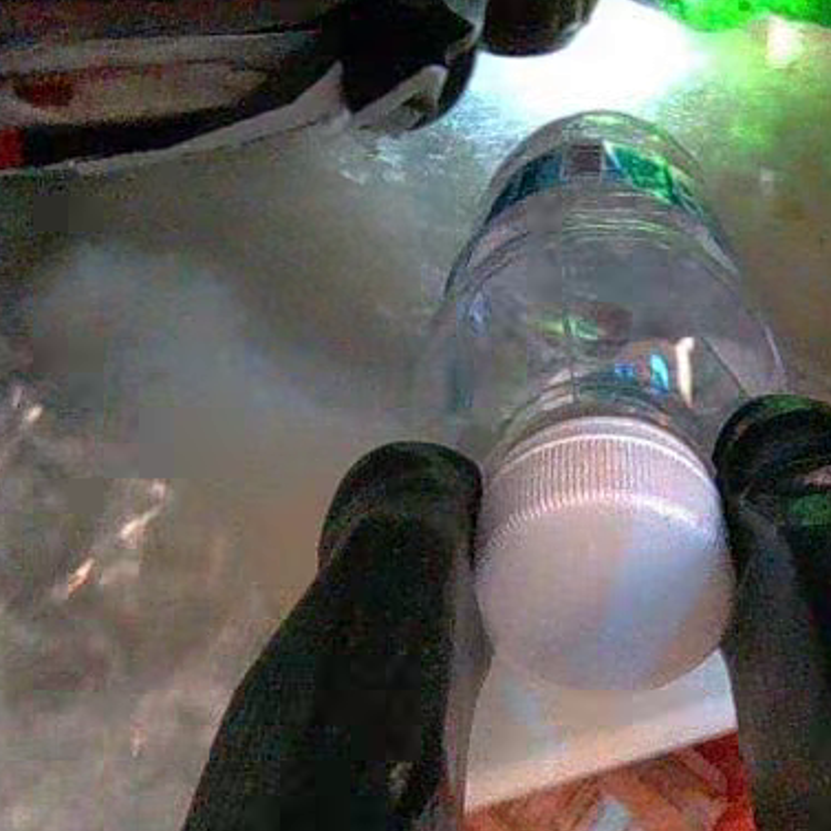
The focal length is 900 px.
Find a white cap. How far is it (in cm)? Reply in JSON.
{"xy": [602, 541], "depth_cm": 8.7}
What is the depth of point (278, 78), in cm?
27.3
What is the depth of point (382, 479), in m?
0.090
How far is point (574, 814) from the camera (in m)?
0.291
